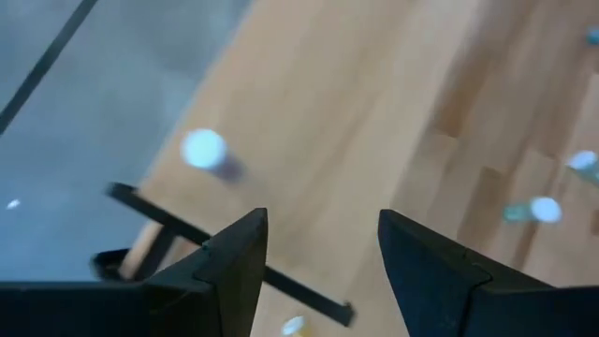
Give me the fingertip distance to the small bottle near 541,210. approx 33.0 centimeters
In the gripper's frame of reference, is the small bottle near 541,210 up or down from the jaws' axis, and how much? 9.5 centimeters down
